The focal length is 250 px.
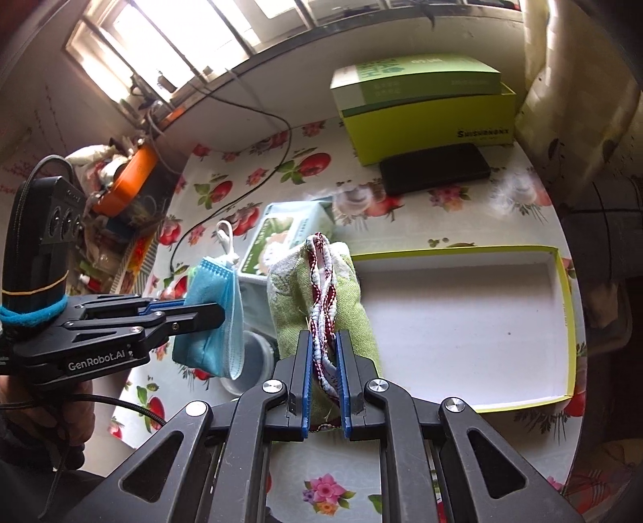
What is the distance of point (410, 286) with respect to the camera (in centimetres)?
25.8

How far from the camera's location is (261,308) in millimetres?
284

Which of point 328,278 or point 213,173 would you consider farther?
point 213,173

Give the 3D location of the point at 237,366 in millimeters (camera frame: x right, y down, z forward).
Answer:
(-62, 69, 168)

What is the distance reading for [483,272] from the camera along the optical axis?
226 mm

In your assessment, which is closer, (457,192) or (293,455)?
(293,455)

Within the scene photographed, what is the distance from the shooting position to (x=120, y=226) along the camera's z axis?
0.631 meters

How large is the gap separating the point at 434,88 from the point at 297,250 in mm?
296

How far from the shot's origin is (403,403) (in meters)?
0.069

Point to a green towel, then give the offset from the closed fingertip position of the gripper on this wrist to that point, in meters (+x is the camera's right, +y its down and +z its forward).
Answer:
(322, 294), offset (-0.001, -0.026, 0.000)

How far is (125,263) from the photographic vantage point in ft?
2.139

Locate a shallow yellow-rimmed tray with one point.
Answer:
(563,322)

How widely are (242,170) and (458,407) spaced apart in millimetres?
611

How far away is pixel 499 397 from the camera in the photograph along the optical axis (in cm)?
16.8

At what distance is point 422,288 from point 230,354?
0.199 meters

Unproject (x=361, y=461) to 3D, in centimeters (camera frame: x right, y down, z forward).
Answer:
(4.1, 19.2, 19.7)

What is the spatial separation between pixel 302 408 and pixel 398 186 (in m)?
0.317

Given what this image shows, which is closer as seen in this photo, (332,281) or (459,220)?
(332,281)

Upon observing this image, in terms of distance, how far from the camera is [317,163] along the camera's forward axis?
0.430 metres
